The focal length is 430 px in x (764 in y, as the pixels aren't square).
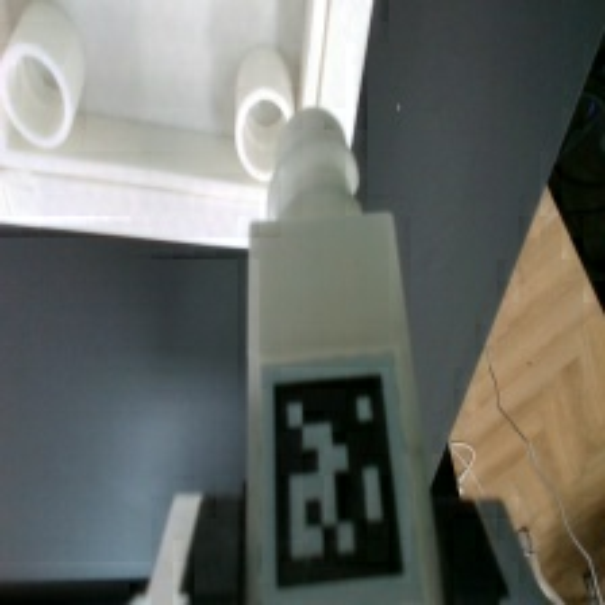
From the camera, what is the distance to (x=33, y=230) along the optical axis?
0.911ft

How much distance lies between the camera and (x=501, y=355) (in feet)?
5.55

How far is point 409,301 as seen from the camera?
0.33 metres

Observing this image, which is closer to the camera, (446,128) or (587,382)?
(446,128)

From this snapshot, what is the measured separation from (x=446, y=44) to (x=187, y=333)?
0.702 feet

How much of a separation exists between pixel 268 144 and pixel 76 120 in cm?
10.9

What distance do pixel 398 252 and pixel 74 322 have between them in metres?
0.24

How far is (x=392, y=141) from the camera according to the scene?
0.28m

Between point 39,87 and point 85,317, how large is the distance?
110 mm

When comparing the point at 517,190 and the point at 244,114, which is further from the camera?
the point at 517,190

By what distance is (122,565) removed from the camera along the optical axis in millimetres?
455

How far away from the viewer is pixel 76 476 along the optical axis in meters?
0.39

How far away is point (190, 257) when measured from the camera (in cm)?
29.8

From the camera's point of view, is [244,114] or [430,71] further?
[430,71]

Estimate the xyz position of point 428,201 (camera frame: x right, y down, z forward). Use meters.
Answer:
(0.084, -0.038, 0.297)

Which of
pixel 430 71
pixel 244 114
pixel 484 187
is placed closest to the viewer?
pixel 244 114

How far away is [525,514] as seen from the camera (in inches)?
87.03

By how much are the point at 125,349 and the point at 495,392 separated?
174.5 centimetres

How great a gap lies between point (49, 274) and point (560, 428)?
84.04 inches

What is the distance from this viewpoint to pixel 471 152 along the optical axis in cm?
28.4

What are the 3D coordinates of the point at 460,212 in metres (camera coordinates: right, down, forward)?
(0.109, -0.034, 0.303)

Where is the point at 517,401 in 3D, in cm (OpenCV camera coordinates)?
(89.5, 24.8, 182.3)

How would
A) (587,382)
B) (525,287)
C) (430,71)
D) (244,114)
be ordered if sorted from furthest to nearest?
(587,382)
(525,287)
(430,71)
(244,114)
